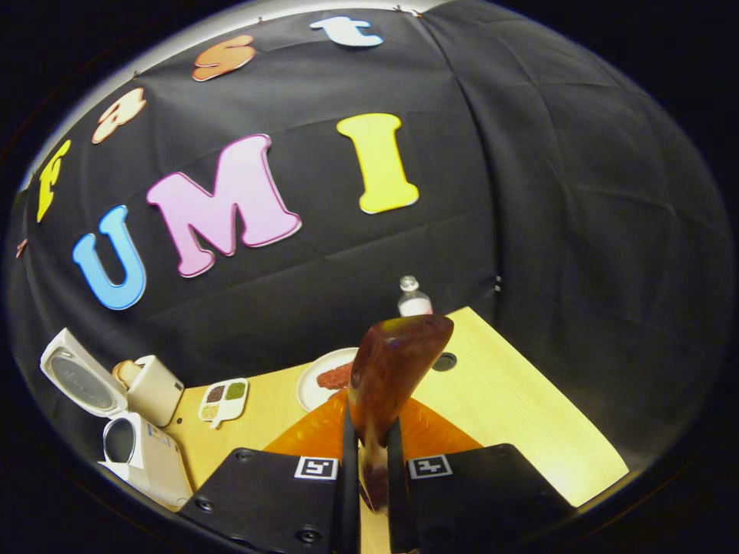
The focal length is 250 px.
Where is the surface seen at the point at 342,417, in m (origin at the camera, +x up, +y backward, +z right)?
(-0.078, -0.101, -0.013)

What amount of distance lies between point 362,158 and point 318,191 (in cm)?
15.0

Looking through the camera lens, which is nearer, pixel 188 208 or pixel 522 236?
pixel 188 208

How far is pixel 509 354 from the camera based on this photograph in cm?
40.9

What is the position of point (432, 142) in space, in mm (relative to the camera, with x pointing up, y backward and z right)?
(450, -604, 184)

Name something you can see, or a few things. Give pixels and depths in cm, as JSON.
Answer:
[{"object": "wooden spoon", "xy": [389, 376], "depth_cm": 7.7}]

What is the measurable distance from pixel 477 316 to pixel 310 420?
54.9cm

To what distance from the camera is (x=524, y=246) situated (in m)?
0.671

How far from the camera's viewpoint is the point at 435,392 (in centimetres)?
39.3

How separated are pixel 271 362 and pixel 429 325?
2.349 ft

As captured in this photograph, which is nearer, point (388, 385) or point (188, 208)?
point (388, 385)

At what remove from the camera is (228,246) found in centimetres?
52.6

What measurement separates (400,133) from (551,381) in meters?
1.096

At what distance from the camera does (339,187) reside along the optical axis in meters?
0.568

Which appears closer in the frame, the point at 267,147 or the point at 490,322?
the point at 267,147

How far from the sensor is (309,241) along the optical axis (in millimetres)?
588

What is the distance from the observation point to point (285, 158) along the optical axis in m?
0.502

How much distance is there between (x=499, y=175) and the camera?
25.26 inches
